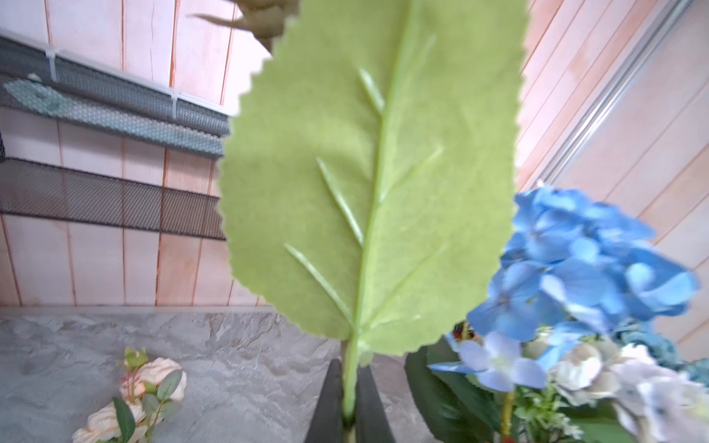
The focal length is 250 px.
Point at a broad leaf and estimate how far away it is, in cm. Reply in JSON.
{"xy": [365, 182], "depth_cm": 6.1}
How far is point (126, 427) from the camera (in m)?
0.30
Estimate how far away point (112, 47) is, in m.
0.32
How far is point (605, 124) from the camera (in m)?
0.65
